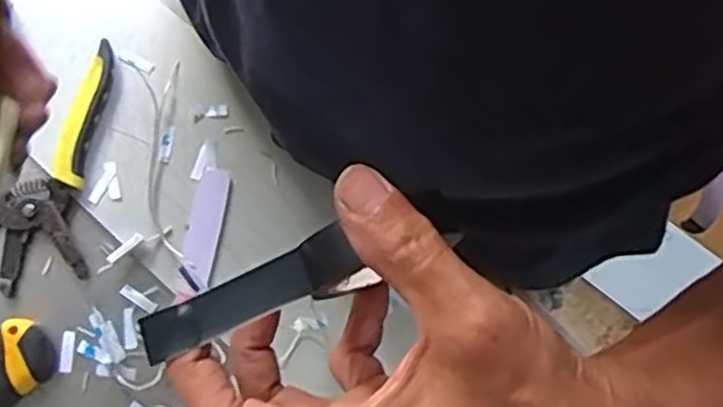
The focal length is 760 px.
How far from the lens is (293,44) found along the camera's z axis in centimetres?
32.9

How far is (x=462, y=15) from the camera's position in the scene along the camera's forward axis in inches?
10.97

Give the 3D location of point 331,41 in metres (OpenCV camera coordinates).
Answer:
(-0.012, -0.067, 0.310)

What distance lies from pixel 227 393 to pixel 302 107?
14.1cm

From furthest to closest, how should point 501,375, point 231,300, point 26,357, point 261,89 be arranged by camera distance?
point 26,357 > point 261,89 > point 231,300 > point 501,375

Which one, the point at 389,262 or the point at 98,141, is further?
the point at 98,141

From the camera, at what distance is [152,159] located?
1.613 ft

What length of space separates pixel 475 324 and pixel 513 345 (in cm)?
1.3

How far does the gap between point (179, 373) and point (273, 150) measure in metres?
0.245

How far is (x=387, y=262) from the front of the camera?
246 millimetres

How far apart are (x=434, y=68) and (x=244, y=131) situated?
0.751 feet

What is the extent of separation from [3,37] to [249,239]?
0.714ft

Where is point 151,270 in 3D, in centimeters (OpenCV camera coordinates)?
(-13.5, 4.3, 48.1)

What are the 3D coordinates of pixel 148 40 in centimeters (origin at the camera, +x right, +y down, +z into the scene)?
(-14.8, -11.3, 50.9)

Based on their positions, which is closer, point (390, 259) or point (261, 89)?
point (390, 259)

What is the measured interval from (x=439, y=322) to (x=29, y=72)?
0.679ft

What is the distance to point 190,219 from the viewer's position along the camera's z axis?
0.487 meters

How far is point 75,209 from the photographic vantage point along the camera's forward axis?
18.97 inches

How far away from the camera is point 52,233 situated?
1.551 ft

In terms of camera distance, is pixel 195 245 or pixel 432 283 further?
pixel 195 245

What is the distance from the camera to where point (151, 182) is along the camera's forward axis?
1.608 ft

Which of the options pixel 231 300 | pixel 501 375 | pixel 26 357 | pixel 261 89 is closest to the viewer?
pixel 501 375

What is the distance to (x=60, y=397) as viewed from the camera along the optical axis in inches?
18.30
